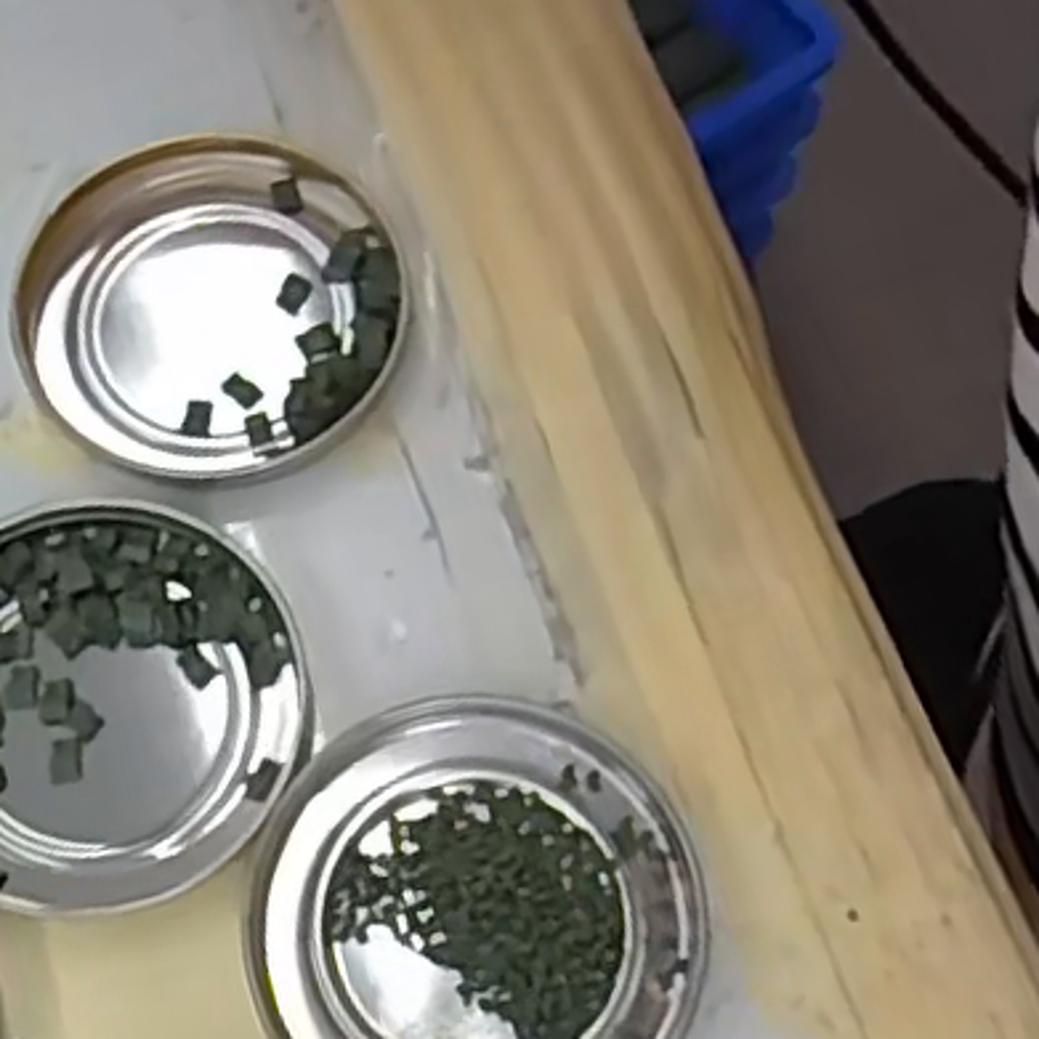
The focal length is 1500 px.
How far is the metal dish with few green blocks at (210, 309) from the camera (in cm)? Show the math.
Edge pixels: (11, 309), (410, 309)
Actual span ≈ 8.2 cm
Apparent span = 410 - 11 = 399 px
Depth = focal length × actual span / apparent span = 1500 × 8.2 / 399 = 30.8 cm
